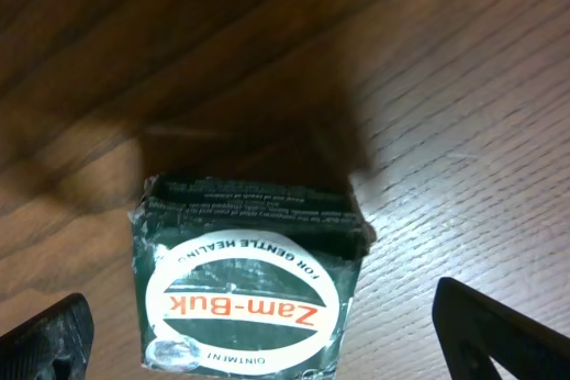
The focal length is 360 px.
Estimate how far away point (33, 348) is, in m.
0.072
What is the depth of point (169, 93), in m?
0.102
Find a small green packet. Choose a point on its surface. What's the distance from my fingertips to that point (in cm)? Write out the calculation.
Where the fingertips would meet: pixel (253, 319), depth ≈ 9.5 cm
Small green packet: pixel (253, 248), depth ≈ 9.5 cm
Forward = object depth - fingertip depth = 9.5 - 9.5 = 0.0 cm
Right of the fingertips ≈ 0.0 cm
Down from the fingertips ≈ -1.9 cm
Distance = √(forward² + right² + down²) = √(0.0² + 0.0² + (-1.9)²) = 1.9 cm
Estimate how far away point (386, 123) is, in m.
0.104
